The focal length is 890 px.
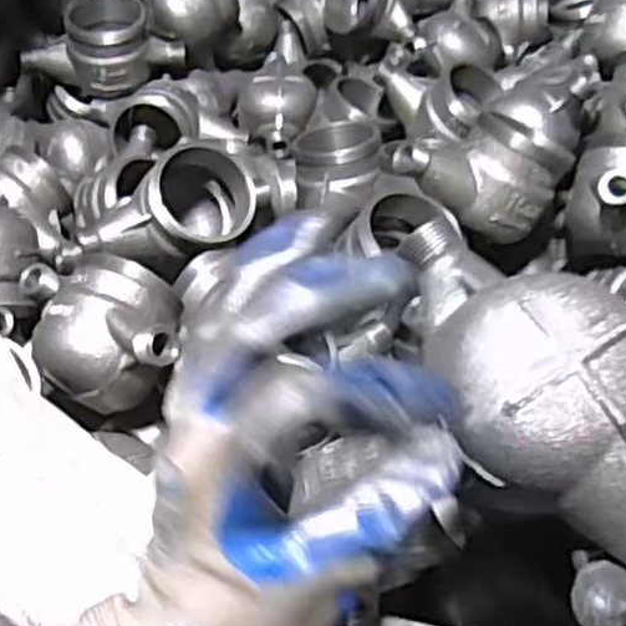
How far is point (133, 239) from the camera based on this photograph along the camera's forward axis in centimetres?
62.7

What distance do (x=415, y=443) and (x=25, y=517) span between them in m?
0.233

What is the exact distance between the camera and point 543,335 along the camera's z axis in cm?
30.1

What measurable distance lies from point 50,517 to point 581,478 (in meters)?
0.253

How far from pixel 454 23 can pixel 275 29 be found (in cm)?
22.0

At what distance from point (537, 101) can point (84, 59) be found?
41.6cm

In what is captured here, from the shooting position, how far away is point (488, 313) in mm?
310

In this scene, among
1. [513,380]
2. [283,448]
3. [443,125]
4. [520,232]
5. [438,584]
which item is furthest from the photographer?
[443,125]

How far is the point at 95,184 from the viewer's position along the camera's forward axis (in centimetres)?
76.6

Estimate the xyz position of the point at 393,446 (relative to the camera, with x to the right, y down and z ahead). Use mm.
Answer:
(24, 40, 271)

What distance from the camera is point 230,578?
0.824 feet

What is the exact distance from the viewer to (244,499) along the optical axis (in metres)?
0.251

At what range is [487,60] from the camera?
880mm

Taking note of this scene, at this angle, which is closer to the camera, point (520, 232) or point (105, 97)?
point (520, 232)

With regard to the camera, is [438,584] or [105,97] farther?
[105,97]

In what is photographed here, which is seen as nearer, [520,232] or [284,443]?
[284,443]

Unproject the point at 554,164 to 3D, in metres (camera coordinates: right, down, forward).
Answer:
(0.171, -0.105, 0.655)

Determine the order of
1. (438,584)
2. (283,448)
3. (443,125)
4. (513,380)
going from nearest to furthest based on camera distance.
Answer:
(283,448) → (513,380) → (438,584) → (443,125)

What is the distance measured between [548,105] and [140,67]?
386mm

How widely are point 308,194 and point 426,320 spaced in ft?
1.528

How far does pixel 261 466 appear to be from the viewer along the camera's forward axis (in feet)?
0.815

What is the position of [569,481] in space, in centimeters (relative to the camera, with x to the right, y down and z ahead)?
(8.3, 5.5, 29.5)

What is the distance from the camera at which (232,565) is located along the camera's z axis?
0.825 feet
